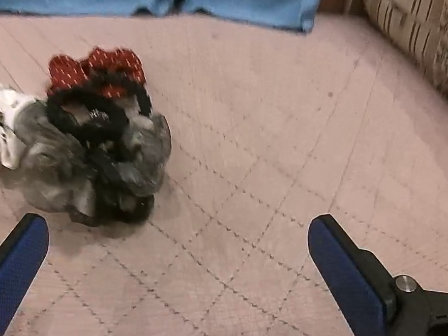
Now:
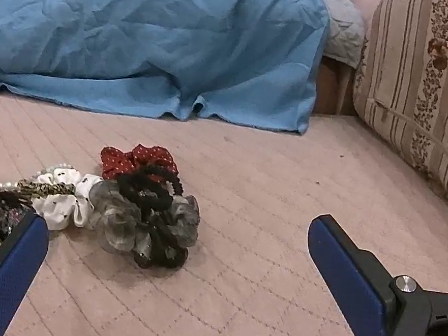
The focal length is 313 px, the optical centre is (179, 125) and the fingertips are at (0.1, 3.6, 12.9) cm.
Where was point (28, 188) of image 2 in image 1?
out of view
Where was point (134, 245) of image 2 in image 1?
[70, 198]
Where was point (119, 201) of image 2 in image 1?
[50, 131]
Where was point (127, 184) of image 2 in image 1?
[62, 106]
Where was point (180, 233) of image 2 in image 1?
[133, 177]
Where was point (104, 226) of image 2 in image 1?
[29, 171]
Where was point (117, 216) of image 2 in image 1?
[45, 155]
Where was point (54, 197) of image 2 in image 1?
out of view
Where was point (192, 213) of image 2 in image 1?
[155, 144]
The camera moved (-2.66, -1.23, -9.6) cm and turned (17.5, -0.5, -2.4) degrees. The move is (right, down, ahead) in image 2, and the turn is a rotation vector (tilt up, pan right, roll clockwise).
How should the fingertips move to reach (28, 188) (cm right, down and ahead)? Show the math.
Same point in image 1: out of view, so can't triangulate
Depth ≈ 28.1 cm
Right of the camera ≈ -15.0 cm
Down from the camera ≈ 6.3 cm
Offset = (right, down, depth) - fingertips = (-15.0, 6.3, 28.1) - (0.1, 3.6, 12.9) = (-15.1, 2.7, 15.2) cm
Is that point where the fingertips would close? no
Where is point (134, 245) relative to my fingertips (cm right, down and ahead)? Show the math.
Same point in image 1: (70, 198)
Lens distortion: small
With the camera's turn undone = (70, 198) rotated by (-17.5, 0.5, 2.4) degrees = (54, 304)
Shift in x = 54 - 134 = -80 px
Pixels from centre = 54 - 179 = -125 px
Depth = (focal length * move right - pixels from centre * move ahead) / shift = (313 * (-2.66) - (-125) * (-9.6)) / (-80) = (-832.58 - 1200) / (-80) = -2032.58 / (-80) = 25.4 cm
Right of the camera ≈ -3.9 cm
Down from the camera ≈ 10.4 cm
Offset = (right, down, depth) - fingertips = (-3.9, 10.4, 25.4) - (0.1, 3.6, 12.9) = (-4.0, 6.8, 12.5) cm
Is that point where the fingertips would close? no
